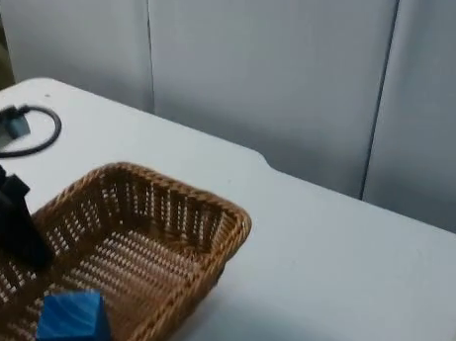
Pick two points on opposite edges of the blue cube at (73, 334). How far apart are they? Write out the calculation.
Real span: about 6.6 cm
Edge pixels: (35, 337), (108, 332)
Apparent span = sqrt((108 - 35)^2 + (337 - 332)^2) = 73 px
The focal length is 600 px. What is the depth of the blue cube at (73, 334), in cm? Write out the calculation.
Depth = focal length * real span / apparent span = 600 * 6.6 / 73 = 54.2 cm
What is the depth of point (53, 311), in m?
0.524
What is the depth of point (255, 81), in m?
0.896
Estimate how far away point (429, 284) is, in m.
0.667
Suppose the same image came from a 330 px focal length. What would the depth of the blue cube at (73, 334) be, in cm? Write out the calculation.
Depth = focal length * real span / apparent span = 330 * 6.6 / 73 = 29.8 cm
